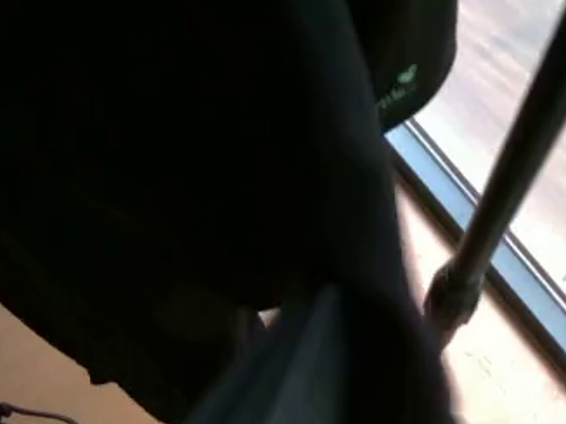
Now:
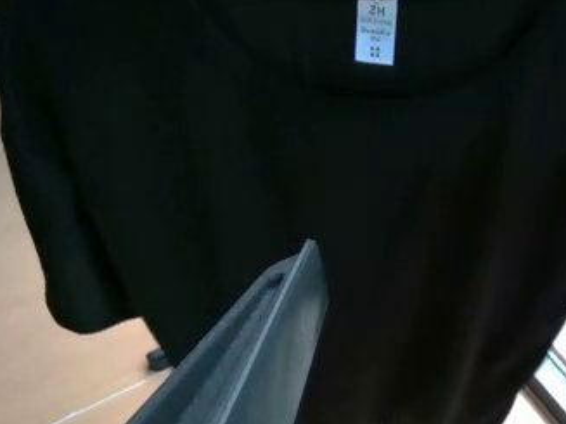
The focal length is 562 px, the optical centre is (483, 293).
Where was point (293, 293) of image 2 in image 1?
moved
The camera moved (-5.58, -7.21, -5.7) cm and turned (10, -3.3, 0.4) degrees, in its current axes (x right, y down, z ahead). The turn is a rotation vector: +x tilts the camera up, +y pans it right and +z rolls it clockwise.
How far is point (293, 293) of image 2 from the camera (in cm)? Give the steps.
Same point in image 1: it moved, so can't triangulate
Estimated depth ≈ 12.3 cm
